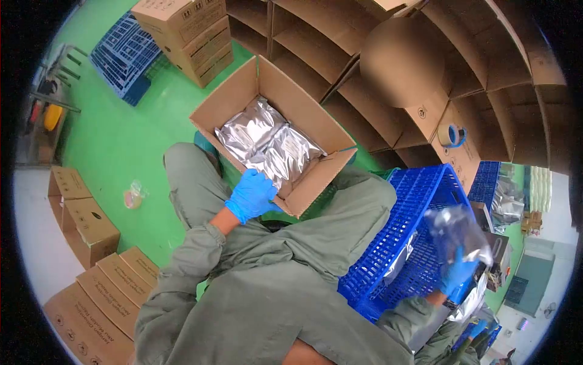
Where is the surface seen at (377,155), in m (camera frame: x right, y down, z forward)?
(0.464, -0.180, 1.029)

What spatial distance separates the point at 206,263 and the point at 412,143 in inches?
30.93

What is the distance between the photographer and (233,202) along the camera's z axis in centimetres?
40.7

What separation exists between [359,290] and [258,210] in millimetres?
382

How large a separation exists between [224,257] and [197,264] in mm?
105

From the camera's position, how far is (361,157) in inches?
39.53

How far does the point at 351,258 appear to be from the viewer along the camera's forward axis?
1.589ft

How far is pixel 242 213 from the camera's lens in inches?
15.83

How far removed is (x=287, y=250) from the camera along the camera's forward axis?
18.42 inches

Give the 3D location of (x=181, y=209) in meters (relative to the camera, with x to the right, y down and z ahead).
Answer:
(-0.280, 0.057, 0.381)

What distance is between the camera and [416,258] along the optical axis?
720 millimetres

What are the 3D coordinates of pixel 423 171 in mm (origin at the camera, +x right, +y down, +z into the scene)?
(465, -51, 582)

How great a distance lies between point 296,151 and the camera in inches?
26.91

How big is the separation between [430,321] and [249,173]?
0.601m

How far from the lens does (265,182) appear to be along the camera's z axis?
1.416ft

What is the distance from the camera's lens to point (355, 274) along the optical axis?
21.61 inches
